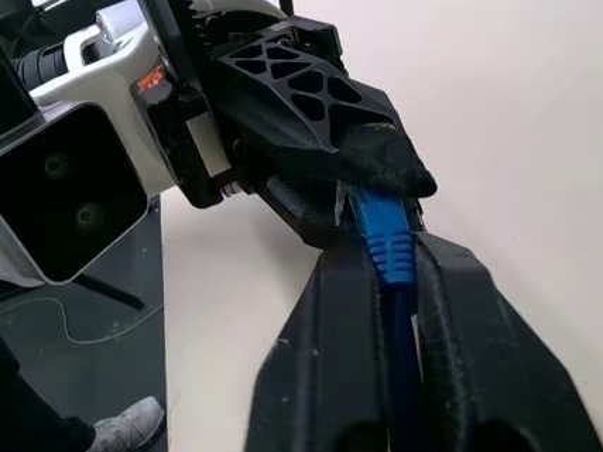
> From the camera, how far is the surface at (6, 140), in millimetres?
148
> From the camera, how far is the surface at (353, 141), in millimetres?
113
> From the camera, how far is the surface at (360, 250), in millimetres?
82
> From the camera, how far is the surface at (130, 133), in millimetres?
176
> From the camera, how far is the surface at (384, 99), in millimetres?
122
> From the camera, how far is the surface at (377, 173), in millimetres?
104
